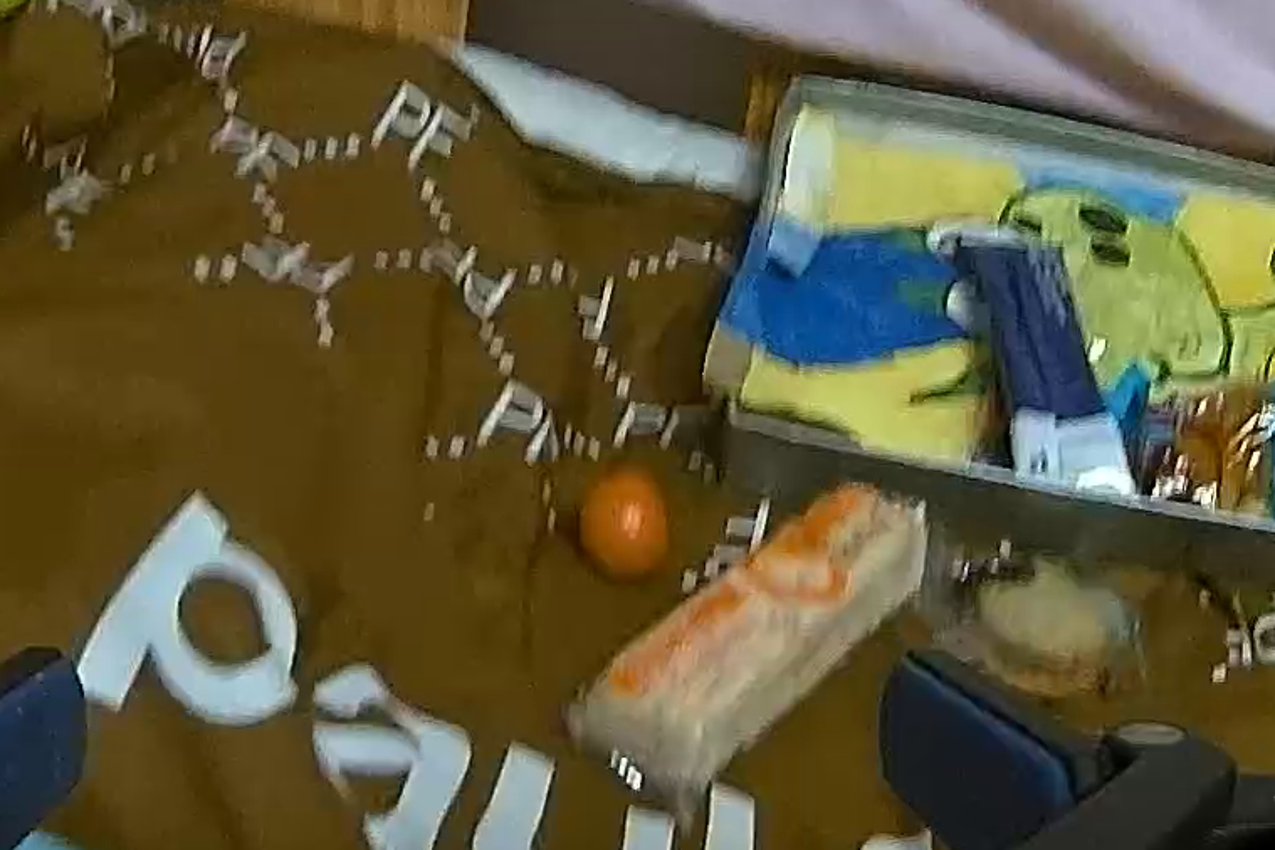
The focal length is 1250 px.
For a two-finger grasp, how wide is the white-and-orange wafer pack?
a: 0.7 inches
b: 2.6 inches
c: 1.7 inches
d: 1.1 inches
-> c
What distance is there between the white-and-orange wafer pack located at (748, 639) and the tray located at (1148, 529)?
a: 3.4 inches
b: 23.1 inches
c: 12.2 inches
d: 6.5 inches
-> d
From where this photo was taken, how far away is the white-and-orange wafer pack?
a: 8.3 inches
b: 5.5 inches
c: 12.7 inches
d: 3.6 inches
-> c
